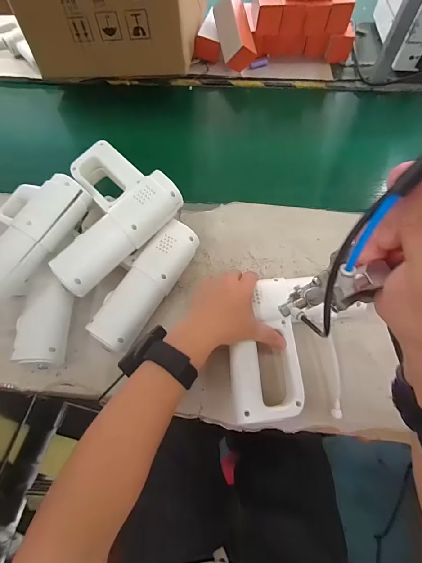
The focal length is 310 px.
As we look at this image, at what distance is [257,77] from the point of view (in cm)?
75.3

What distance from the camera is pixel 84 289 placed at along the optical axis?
421 mm

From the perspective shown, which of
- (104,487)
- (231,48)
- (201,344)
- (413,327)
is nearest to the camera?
(413,327)

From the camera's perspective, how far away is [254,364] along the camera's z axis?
413mm

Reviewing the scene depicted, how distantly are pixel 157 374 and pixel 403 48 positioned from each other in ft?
3.012

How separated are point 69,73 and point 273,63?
1.747 feet

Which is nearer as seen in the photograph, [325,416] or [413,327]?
[413,327]

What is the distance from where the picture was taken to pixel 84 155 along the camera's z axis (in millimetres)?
483

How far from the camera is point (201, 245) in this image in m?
0.532

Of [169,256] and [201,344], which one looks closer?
[201,344]

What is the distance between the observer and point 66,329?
18.28 inches

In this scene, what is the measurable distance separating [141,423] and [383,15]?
3.909 ft

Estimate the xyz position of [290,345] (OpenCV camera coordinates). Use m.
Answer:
(0.105, 0.081, 0.420)

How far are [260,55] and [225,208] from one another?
0.544 m

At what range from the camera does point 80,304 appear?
485mm

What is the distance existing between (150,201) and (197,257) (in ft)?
0.440

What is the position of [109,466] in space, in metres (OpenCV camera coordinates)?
(-0.092, 0.163, 0.292)

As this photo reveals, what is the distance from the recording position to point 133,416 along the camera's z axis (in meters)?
0.324

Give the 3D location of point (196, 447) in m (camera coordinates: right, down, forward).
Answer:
(-0.027, 0.285, 0.570)

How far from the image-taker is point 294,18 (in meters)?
0.702

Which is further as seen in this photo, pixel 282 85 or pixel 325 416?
pixel 282 85

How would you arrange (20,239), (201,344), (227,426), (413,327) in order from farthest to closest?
(20,239)
(227,426)
(201,344)
(413,327)

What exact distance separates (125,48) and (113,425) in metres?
0.765
